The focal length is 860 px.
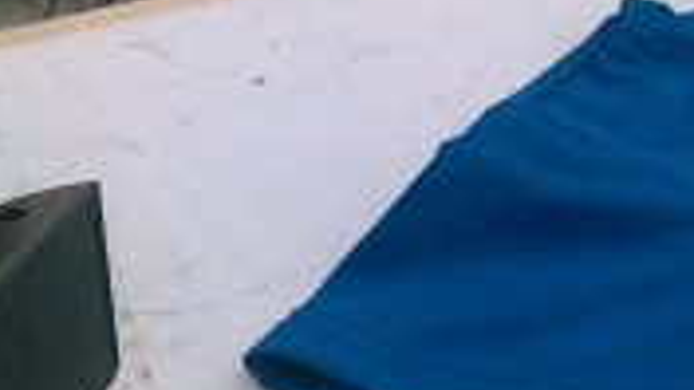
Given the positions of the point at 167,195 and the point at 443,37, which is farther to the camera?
the point at 443,37

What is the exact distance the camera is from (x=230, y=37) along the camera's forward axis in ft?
1.154

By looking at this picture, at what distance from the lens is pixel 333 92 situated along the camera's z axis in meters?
0.301

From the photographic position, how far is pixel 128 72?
0.326 m

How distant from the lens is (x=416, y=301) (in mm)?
200

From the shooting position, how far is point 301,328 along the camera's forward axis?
186 mm

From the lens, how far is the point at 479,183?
0.725 ft

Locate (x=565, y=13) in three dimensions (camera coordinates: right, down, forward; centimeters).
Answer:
(9.1, -7.5, 35.5)

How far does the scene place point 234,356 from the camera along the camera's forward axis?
0.624ft

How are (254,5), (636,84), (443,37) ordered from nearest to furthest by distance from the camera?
(636,84)
(443,37)
(254,5)

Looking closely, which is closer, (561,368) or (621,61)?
(561,368)

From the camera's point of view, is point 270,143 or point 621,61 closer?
point 270,143

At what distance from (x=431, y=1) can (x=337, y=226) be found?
0.175 m

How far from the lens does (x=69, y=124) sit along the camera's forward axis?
0.958 feet

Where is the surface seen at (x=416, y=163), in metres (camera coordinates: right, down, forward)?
(0.021, -0.009, 0.258)

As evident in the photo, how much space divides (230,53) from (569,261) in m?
0.177

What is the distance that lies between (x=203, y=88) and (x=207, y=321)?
0.131 metres

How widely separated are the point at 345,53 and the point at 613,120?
0.109 m

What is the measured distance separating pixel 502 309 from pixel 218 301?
0.068 m

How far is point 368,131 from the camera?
275mm

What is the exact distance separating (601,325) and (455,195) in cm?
5.1

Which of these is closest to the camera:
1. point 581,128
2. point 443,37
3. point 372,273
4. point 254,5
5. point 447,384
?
point 447,384

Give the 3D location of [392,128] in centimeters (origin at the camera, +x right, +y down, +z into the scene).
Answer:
(1.5, -2.1, 27.6)
